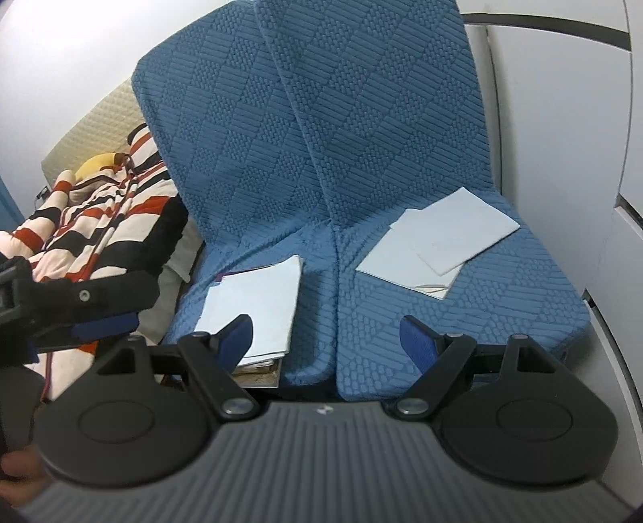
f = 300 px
For this image, determine the depth of pixel (x=429, y=190). Report lengths in centimetres.
=> 59.5 cm
For this image, determine the depth of the striped blanket near (x=101, y=217). Report lengths in centimetres.
=> 77.3 cm
For this image, determine the depth of the cream quilted panel near (x=97, y=121). Report lengths in centimetres.
=> 133.8 cm
For this image, determine the depth of pixel (x=197, y=256). Report lengths in centimetres.
=> 74.7 cm
For this image, determine the depth of pixel (x=394, y=9). Report lengths in centimetres.
=> 38.8 cm
For this image, determine the depth of pixel (x=250, y=15). Report lengths in centimetres.
=> 42.5 cm
Tell me: pixel (x=417, y=343) or pixel (x=177, y=101), which is nearer the camera?
=> pixel (x=417, y=343)
